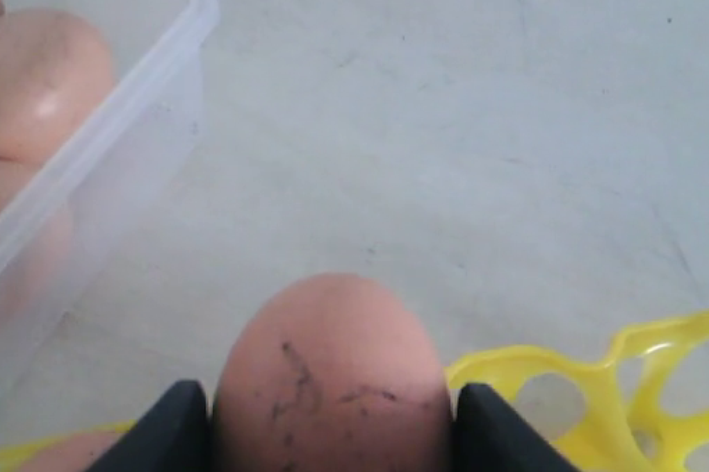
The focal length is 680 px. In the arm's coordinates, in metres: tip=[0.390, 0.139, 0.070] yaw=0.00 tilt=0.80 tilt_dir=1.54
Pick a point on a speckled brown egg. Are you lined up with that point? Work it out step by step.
Speckled brown egg: pixel (29, 75)
Going straight down, the gripper lands at: (331, 429)
Offset right in the image ≈ -0.083 m
Offset up in the image ≈ 0.101 m
Image right, in the arm's axes = (cos(yaw), sin(yaw)) = (cos(0.00), sin(0.00)) = (1.000, 0.000)
Image up, in the arm's axes = (-sin(yaw), cos(yaw)) = (0.000, 1.000)
Move = offset right × image right + offset up × image up = -0.083 × (1.000, 0.000) + 0.101 × (0.000, 1.000) = (-0.083, 0.101) m
New position = tip + move = (0.390, 0.139) + (-0.083, 0.101) = (0.307, 0.240) m
Distance to move = √((-0.083)² + 0.101²) = 0.131 m
Lined up (within 0.02 m)? 0.131 ≥ 0.02, so no
